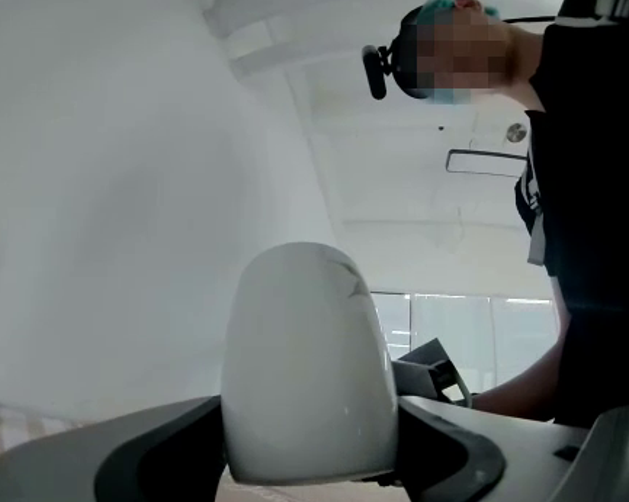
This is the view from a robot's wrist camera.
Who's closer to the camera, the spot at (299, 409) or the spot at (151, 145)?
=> The spot at (299, 409).
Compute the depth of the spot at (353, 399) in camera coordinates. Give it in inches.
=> 2.9 inches.
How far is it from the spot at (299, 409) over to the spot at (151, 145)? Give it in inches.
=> 24.5 inches.
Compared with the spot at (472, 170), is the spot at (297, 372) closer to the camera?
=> Yes.
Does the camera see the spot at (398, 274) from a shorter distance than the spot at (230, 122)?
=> No.
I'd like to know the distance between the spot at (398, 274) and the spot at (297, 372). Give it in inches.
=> 123.4 inches.
